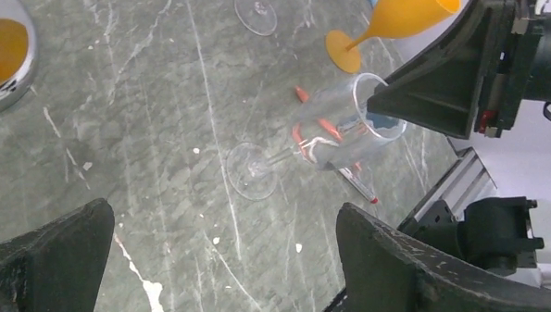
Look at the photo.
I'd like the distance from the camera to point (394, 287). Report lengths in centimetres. About 9.5 cm.
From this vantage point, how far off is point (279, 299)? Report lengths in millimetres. I'd estimate 416 mm.
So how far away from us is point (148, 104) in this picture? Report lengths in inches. Approximately 15.5 in.
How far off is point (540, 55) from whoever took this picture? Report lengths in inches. Roughly 10.1 in.
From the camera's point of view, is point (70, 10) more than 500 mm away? no
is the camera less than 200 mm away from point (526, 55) no
